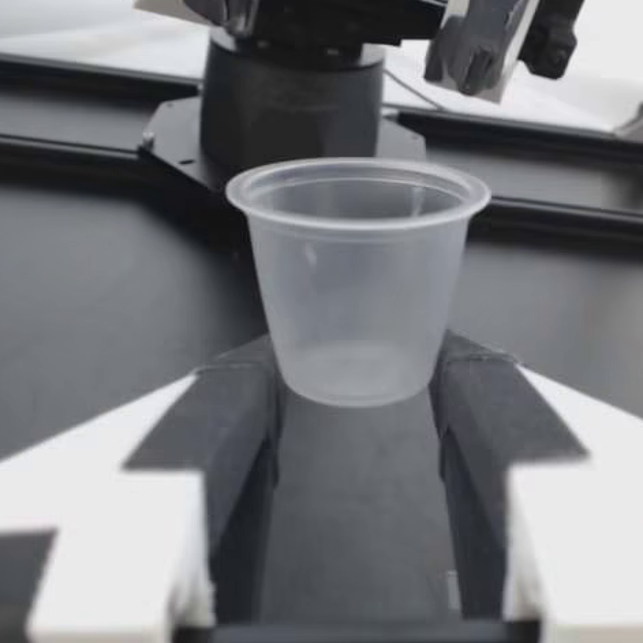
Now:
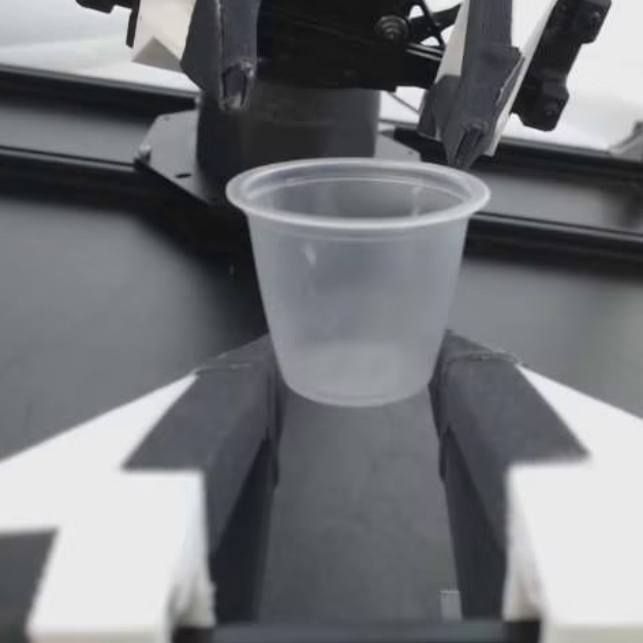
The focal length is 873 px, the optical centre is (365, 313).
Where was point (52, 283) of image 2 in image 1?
[57, 270]
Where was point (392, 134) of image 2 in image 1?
[395, 118]
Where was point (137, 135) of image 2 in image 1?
[140, 122]
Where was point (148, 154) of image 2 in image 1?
[151, 141]
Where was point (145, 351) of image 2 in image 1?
[150, 337]
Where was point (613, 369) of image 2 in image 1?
[619, 350]
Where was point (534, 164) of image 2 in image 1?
[538, 147]
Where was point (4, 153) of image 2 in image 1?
[7, 142]
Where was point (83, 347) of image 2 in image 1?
[89, 333]
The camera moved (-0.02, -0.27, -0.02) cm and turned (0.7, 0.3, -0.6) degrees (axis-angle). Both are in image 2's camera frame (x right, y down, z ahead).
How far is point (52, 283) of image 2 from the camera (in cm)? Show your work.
Same point in image 1: (57, 270)
Lens distortion: small
Corrected for the turn = (57, 270) rotated by (-0.7, -0.3, 0.6) degrees = (52, 277)
Disparity in y = 277 − 283 = -6 px, too small to triangulate
Estimated depth ≈ 48.2 cm
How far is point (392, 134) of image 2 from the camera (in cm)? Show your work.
Same point in image 1: (395, 118)
Lens distortion: small
Corrected for the turn = (395, 118) rotated by (-0.7, -0.3, 0.6) degrees = (392, 129)
Disparity in y = 129 − 134 = -5 px, too small to triangulate
Estimated depth ≈ 73.6 cm
